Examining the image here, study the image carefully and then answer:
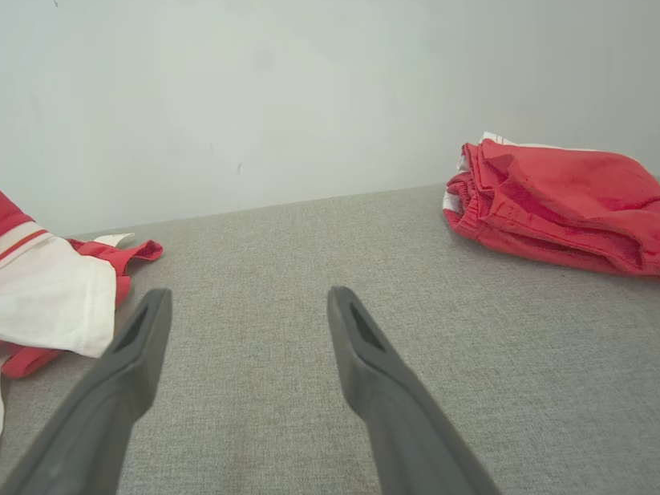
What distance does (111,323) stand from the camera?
22.1 cm

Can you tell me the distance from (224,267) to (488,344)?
18.5 cm

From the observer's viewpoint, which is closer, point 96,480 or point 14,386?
point 96,480

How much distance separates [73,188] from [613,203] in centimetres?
61.8

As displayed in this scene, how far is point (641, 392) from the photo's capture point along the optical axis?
19.7 cm

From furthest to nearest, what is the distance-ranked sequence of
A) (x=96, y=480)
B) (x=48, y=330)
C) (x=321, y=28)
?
(x=321, y=28)
(x=48, y=330)
(x=96, y=480)

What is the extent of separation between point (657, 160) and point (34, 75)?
2.777 ft

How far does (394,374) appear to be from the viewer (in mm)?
81

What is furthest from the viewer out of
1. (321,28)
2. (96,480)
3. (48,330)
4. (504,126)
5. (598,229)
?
(504,126)

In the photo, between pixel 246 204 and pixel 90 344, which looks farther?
pixel 246 204

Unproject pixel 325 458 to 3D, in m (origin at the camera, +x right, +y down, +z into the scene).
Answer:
(-0.002, 0.093, 0.173)

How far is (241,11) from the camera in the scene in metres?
0.461

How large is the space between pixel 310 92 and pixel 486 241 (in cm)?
32.9

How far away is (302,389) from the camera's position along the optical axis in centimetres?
20.2

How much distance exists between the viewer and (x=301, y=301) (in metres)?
0.259

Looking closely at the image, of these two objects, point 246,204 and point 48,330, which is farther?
point 246,204

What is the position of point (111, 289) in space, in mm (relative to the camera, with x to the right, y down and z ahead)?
(-140, 27, 234)

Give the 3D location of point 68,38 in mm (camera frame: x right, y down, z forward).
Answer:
(-324, -264, 446)

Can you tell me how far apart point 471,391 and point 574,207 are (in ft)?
0.441

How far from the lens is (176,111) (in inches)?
19.80

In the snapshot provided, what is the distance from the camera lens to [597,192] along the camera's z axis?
318 millimetres

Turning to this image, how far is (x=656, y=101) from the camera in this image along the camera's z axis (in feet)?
1.838

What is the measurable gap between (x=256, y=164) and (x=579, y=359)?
440 millimetres
